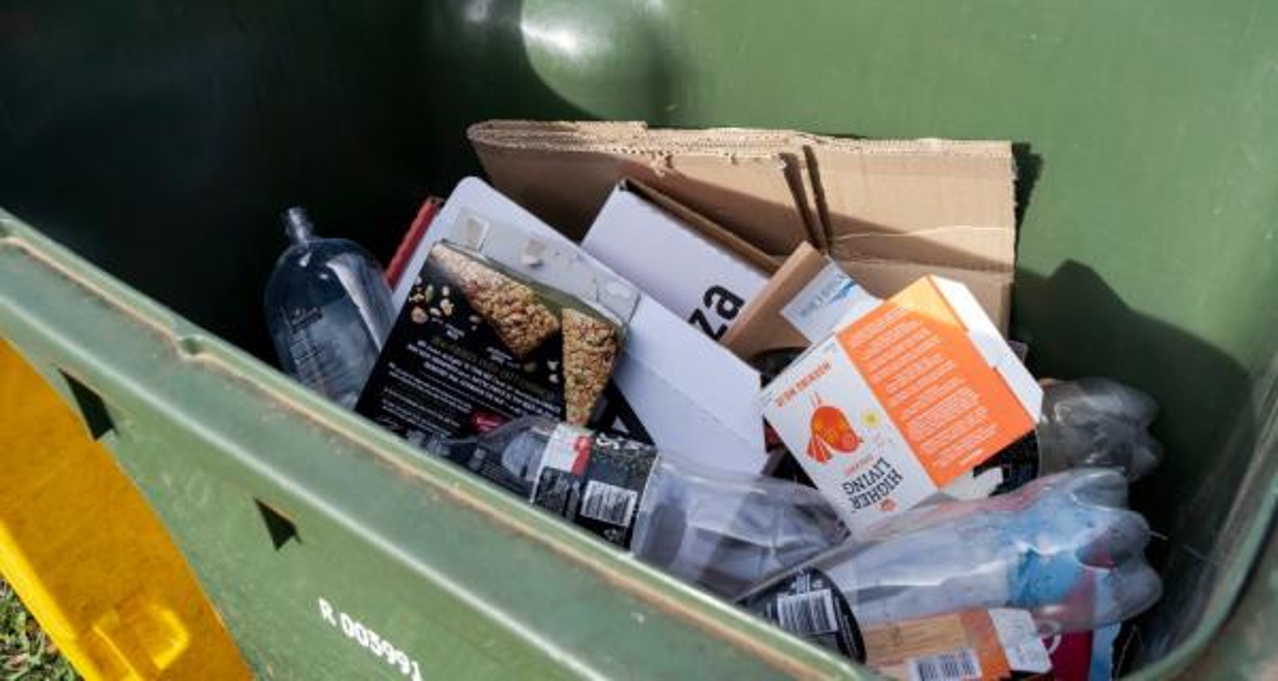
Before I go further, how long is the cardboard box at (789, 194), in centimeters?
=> Roughly 38.2 cm.
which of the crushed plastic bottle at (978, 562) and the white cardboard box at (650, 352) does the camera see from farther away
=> The white cardboard box is the farther one.
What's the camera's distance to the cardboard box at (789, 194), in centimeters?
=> 118.9 cm.
